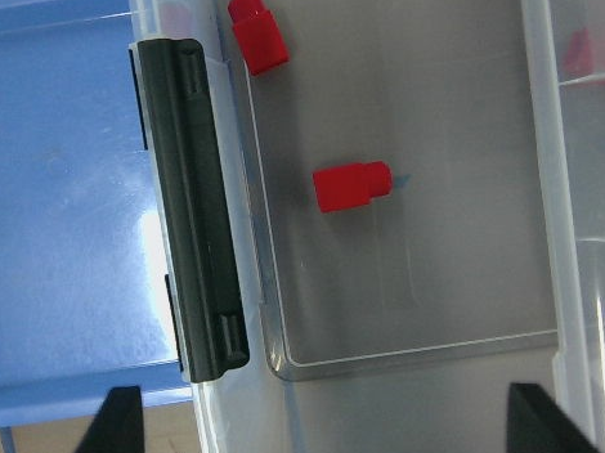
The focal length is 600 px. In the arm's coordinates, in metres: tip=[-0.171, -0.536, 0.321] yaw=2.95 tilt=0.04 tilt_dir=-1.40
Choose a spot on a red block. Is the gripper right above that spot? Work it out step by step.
Red block: pixel (258, 32)
Spot straight below the gripper: (304, 220)
Gap right in the picture ≈ -0.033 m
Gap up in the picture ≈ 0.142 m
Picture right, in the arm's axes = (cos(yaw), sin(yaw)) = (cos(2.95), sin(2.95)) = (-0.982, 0.190)
Picture up, in the arm's axes = (-sin(yaw), cos(yaw)) = (-0.190, -0.982)
Move = gap right × picture right + gap up × picture up = -0.033 × (-0.982, 0.190) + 0.142 × (-0.190, -0.982) = (0.005, -0.146) m
New position = tip + move = (-0.171, -0.536) + (0.005, -0.146) = (-0.166, -0.682) m
Distance to move = √(0.005² + (-0.146)²) = 0.146 m
Lined up (within 0.02 m)? 0.146 ≥ 0.02, so no
